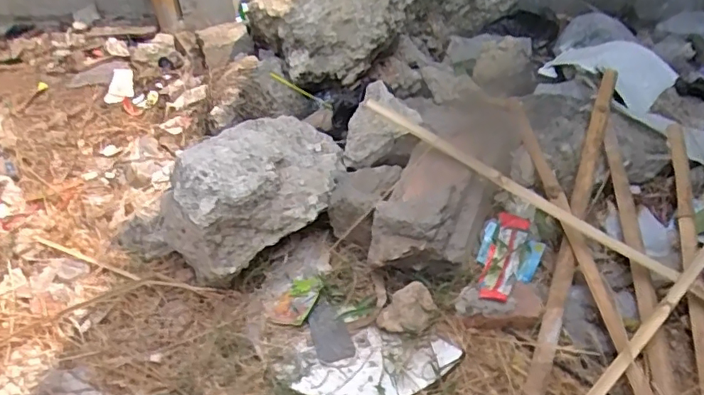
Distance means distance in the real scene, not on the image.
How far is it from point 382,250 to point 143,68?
0.948 metres

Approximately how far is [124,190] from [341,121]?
0.471 metres

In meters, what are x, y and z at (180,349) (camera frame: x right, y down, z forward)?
(-0.283, 0.251, 0.900)

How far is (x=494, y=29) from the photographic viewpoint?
4.858 feet

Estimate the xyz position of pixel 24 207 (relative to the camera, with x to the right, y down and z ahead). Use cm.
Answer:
(-67.0, 2.0, 111.9)

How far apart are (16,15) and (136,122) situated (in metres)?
0.651

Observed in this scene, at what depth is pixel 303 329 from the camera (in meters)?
0.897

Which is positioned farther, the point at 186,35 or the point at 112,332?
the point at 186,35

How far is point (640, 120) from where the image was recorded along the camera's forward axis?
1.135 metres

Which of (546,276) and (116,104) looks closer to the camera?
(546,276)

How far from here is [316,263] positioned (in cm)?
102.3

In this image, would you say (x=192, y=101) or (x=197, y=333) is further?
(x=192, y=101)

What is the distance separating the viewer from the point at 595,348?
819 millimetres

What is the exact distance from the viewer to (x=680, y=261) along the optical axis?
3.014 feet

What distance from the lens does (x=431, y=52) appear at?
1422 millimetres

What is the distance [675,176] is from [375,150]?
0.575 m

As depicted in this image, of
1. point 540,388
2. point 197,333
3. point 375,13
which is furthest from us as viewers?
point 375,13

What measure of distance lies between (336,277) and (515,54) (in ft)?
2.297

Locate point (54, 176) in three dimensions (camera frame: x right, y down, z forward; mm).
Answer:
(-661, -47, 1214)

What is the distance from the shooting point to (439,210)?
2.858 ft

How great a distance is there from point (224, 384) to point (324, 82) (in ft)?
2.212

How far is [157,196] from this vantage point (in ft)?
3.620

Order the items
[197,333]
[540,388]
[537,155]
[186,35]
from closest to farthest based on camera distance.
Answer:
1. [540,388]
2. [197,333]
3. [537,155]
4. [186,35]
